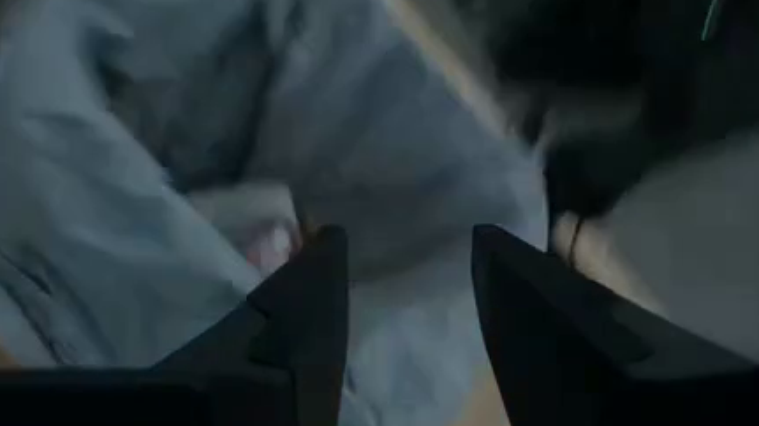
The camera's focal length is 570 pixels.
> Is the bag @ (236, 129) further left than the gripper is? Yes or no?
yes
> If the end effector travels 20 inches straight along where it's pointed, does it stop short of the bag @ (236, 129)? Yes or no?
no
